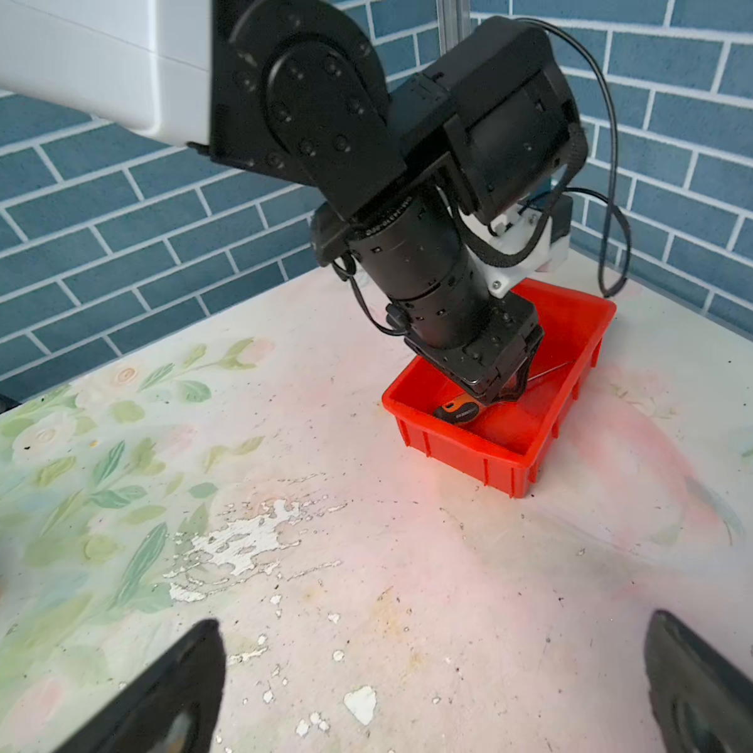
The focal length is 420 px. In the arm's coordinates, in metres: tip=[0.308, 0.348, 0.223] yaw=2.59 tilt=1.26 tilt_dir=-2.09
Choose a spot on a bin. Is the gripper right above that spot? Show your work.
Bin: at (472, 450)
Where the gripper would land: below the picture
Error right in the picture ≈ 0.022 m
Error up in the picture ≈ 0.159 m
Picture right, in the arm's axes = (cos(yaw), sin(yaw)) = (cos(2.59), sin(2.59)) = (-0.852, 0.524)
Picture up, in the arm's axes = (-sin(yaw), cos(yaw)) = (-0.524, -0.852)
Move = error right × picture right + error up × picture up = 0.022 × (-0.852, 0.524) + 0.159 × (-0.524, -0.852) = (-0.102, -0.124) m
Goal = tip + move = (0.308, 0.348) + (-0.102, -0.124) = (0.206, 0.224) m
Length of the move = √((-0.102)² + (-0.124)²) = 0.161 m
Lined up (within 0.02 m)? 0.161 ≥ 0.02, so no
